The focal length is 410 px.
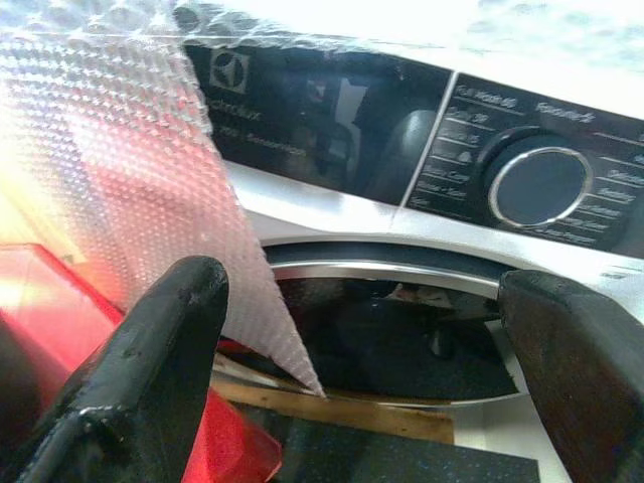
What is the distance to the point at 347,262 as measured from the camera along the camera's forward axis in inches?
11.42

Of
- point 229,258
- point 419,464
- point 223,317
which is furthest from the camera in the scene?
point 419,464

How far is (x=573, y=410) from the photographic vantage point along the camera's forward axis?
71 millimetres

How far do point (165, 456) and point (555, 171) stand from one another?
215 mm

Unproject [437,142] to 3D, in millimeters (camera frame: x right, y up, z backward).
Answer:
(60, 55, -221)

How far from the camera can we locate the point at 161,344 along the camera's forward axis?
0.205ft

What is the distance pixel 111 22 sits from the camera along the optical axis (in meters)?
0.138

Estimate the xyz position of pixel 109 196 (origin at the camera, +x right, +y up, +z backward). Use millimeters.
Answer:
(-137, 30, -255)

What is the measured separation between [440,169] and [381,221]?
5.2 cm

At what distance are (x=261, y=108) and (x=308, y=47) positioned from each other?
4.4 centimetres

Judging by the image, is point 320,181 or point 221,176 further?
point 320,181

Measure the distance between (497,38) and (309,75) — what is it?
88mm

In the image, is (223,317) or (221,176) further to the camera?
(221,176)

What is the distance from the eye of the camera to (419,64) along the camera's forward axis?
7.67 inches

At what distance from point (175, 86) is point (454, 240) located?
18.8 cm

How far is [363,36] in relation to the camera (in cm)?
17.9

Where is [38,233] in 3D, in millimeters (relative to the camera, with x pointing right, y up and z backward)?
(-240, 8, -338)

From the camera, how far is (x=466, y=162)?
0.226 meters

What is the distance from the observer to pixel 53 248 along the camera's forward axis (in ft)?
1.126

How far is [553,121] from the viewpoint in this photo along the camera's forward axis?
0.674ft

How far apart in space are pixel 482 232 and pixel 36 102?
0.266 metres

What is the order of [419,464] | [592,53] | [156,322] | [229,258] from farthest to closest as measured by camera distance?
[419,464] → [229,258] → [592,53] → [156,322]

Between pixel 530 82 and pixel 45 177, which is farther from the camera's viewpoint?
pixel 45 177
